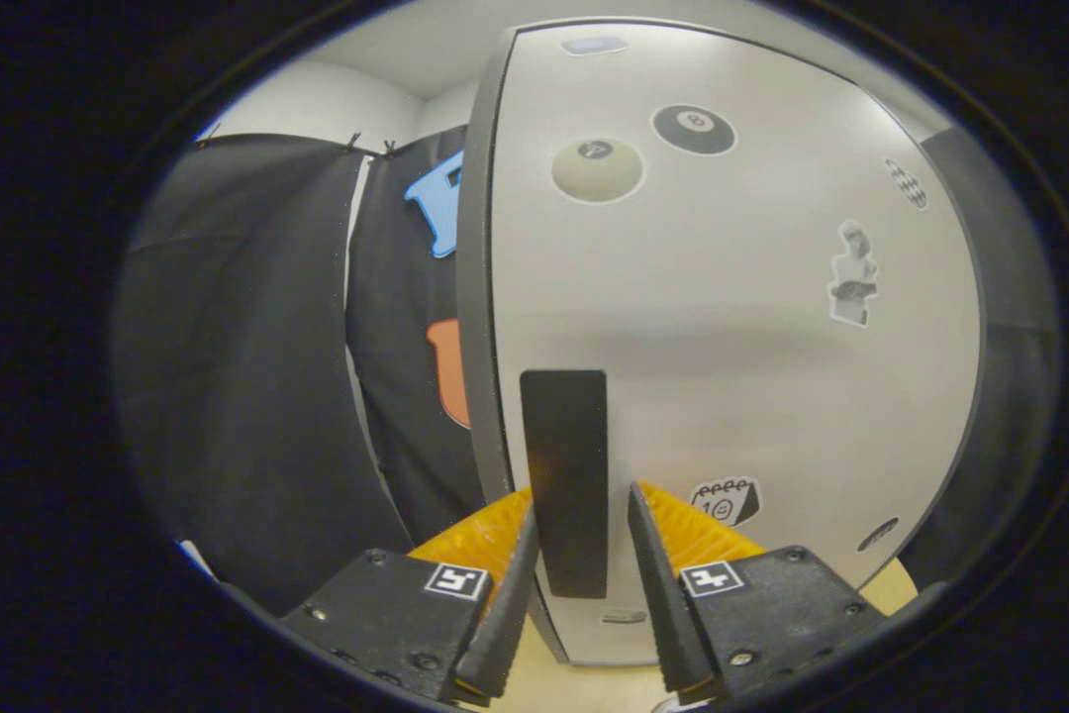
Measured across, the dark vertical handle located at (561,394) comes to 3.0 cm.
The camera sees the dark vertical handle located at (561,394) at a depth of 11.3 cm.
